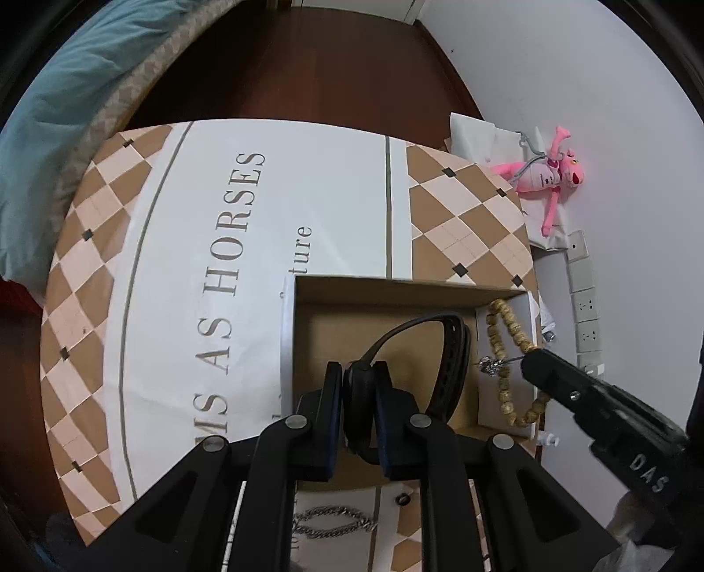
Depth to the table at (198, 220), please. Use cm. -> The table at (198, 220) sits about 20.1 cm away.
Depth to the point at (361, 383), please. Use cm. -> It's about 9.9 cm away.
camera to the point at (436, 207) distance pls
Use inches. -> I'd say 10.3 in.
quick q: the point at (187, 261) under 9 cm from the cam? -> nope
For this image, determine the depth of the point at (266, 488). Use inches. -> The point at (266, 488) sits about 2.0 in away.
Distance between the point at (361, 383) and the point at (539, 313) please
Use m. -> It's about 0.280 m.
